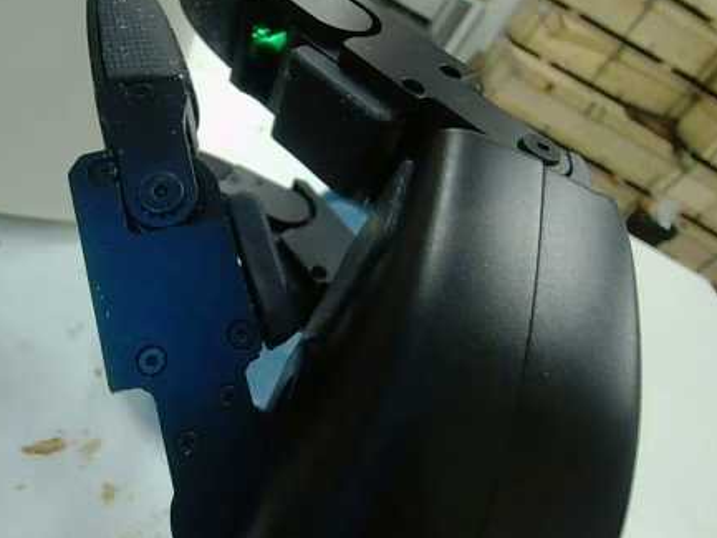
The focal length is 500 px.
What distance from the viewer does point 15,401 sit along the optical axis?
157 millimetres

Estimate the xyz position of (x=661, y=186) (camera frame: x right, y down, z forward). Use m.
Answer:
(1.538, -0.430, 2.789)

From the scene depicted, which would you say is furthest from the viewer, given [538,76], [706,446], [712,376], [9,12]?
[538,76]

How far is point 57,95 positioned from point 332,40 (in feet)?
0.429

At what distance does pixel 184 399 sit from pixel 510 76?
2894 millimetres

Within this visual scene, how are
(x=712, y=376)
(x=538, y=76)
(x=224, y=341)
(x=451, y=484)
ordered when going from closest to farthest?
(x=451, y=484)
(x=224, y=341)
(x=712, y=376)
(x=538, y=76)

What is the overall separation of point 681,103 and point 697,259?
0.823m

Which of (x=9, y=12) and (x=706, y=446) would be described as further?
(x=706, y=446)

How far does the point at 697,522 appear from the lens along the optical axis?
0.320 m

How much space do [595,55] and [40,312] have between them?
3.020 metres

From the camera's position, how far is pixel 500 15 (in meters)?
2.835

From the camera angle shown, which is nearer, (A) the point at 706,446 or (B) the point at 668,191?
(A) the point at 706,446

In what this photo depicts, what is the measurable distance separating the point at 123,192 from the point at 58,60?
0.128 meters

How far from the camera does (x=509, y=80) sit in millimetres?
2674

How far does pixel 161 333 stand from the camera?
7.2cm

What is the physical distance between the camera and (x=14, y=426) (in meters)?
0.152

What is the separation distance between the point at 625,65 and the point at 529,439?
3.122 meters

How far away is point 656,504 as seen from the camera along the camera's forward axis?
0.313m

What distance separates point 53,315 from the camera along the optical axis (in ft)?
0.609

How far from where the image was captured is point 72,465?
6.09 inches

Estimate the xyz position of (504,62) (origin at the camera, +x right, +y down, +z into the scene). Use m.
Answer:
(0.755, -1.087, 2.708)

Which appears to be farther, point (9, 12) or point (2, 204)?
point (2, 204)

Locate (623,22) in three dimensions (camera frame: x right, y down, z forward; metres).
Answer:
(1.287, -1.213, 2.596)
